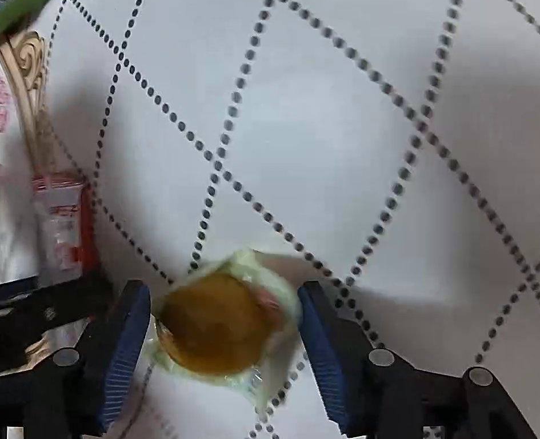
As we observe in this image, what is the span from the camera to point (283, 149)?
0.326 ft

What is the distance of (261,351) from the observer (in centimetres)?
10.7

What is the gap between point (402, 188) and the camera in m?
0.090

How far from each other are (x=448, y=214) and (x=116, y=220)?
112 mm

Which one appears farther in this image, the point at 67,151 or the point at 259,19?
the point at 67,151

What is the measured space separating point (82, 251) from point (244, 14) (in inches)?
4.43

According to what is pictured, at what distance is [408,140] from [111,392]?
0.316ft

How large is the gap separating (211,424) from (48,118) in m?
0.152

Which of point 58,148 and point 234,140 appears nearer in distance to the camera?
point 234,140

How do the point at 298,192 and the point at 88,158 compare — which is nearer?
the point at 298,192

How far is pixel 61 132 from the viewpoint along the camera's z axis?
132mm

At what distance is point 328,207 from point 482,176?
4.5cm

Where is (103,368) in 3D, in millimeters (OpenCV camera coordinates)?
(-37, 35, 70)

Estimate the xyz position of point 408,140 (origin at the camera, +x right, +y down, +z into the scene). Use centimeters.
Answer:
(3.8, -2.0, 8.8)

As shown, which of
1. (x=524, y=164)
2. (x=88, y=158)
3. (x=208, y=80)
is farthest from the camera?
(x=88, y=158)

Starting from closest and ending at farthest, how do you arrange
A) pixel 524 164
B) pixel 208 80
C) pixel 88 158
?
1. pixel 524 164
2. pixel 208 80
3. pixel 88 158

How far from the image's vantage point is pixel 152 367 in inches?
5.19

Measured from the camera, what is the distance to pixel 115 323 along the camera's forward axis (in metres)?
0.085

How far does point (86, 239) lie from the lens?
0.134m

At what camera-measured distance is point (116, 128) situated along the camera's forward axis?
0.119 meters

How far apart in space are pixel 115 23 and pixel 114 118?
0.040 meters

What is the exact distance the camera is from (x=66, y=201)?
134 mm

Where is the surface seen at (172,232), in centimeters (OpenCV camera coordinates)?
(-3.2, 0.5, 11.5)
